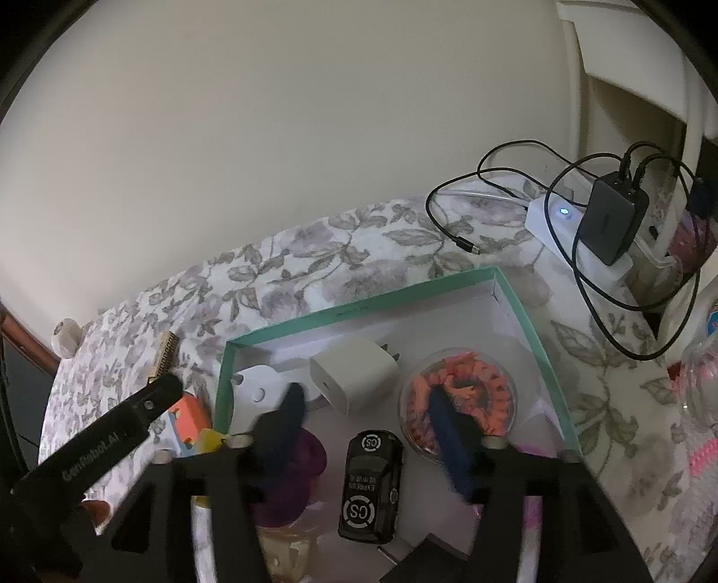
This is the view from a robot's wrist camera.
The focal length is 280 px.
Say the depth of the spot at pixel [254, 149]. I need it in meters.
approximately 0.29 m
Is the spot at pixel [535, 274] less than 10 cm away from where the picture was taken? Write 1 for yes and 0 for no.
0
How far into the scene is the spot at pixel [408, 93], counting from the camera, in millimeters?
approximately 242 mm
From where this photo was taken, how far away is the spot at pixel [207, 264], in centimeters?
approximately 37 cm
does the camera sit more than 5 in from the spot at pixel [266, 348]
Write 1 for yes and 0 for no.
1
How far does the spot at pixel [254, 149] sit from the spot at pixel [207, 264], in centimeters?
approximately 18 cm
